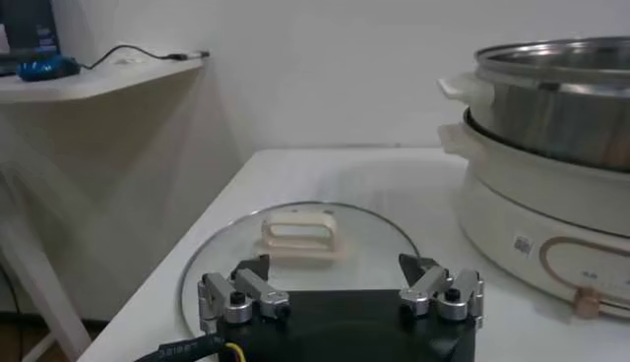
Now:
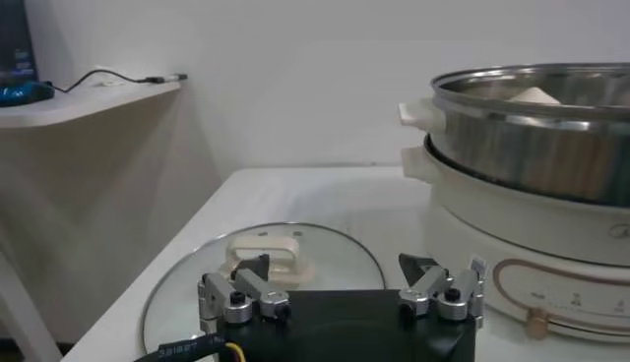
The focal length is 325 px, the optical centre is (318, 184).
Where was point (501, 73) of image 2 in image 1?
[548, 47]
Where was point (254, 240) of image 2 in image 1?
[289, 216]
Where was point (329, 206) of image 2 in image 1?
[355, 186]
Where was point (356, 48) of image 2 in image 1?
[384, 24]
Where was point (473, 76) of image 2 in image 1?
[518, 50]
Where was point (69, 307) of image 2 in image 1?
[92, 285]
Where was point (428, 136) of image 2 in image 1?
[468, 113]
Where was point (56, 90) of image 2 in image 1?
[81, 67]
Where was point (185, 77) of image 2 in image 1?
[208, 54]
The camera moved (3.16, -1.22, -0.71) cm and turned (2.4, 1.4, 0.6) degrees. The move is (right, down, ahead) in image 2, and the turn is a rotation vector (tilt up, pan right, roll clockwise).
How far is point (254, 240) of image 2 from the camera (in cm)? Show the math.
Same point in image 1: (289, 216)
Lens distortion: small
With the camera's turn undone = (289, 216) rotated by (-2.4, -1.4, -0.6) degrees = (281, 230)
Parallax in x = 281 − 254 = 27 px
Pixels from centre = 281 − 318 = -37 px
Depth = (focal length × move right − pixels from centre × move ahead) ÷ parallax = (325 × 3.16 − (-37) × (-0.71)) ÷ 27 = (1027 − 26.27) ÷ 27 = 1000.73 ÷ 27 = 37.1 cm
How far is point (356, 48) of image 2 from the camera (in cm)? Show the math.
Same point in image 1: (384, 24)
Lens distortion: small
With the camera's turn undone = (384, 24) rotated by (-2.4, -1.4, -0.6) degrees = (373, 41)
Parallax in x = 373 − 356 = 17 px
Pixels from centre = 373 − 318 = 55 px
Depth = (focal length × move right − pixels from centre × move ahead) ÷ parallax = (325 × 3.16 − 55 × (-0.71)) ÷ 17 = (1027 − (-39.05)) ÷ 17 = 1066.05 ÷ 17 = 62.7 cm
